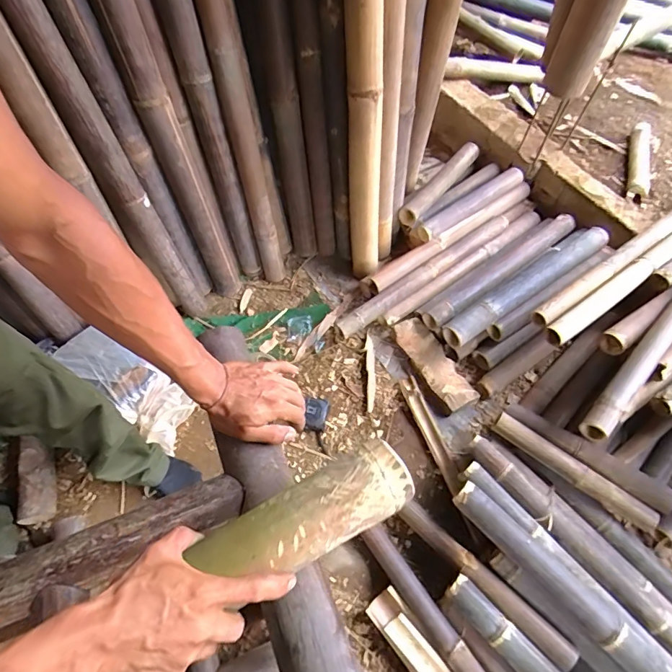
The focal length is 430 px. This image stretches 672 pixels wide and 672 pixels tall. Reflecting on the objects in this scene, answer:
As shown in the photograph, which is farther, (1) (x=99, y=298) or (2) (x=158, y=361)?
(2) (x=158, y=361)

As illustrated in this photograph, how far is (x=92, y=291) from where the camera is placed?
359 millimetres

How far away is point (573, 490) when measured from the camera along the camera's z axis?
1.019 meters

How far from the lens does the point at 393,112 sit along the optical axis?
1084 mm

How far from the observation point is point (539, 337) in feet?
3.942

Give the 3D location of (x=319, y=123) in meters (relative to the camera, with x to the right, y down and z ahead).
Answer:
(-0.043, -0.539, 1.100)

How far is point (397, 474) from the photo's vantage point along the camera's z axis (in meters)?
0.427

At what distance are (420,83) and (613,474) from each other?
41.59 inches

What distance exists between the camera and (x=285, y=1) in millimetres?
902

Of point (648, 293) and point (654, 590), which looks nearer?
point (654, 590)

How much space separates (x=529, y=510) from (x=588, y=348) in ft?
1.634

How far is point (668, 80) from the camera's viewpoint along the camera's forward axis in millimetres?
1755

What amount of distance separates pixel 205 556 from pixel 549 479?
92.5cm

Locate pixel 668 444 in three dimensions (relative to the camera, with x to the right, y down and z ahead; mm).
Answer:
(817, 267, 1068)

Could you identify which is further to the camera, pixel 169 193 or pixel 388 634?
pixel 169 193

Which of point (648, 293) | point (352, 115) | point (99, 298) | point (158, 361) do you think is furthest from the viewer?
point (648, 293)

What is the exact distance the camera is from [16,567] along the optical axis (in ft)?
1.427

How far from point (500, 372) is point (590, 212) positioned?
0.595 meters

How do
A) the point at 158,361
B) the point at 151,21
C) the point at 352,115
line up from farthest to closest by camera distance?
the point at 352,115 > the point at 151,21 > the point at 158,361

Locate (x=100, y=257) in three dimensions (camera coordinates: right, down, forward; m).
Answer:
(-0.189, -0.063, 0.347)

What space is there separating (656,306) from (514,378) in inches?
14.76

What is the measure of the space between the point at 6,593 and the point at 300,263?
1143 millimetres

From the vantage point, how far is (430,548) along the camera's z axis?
39.03 inches
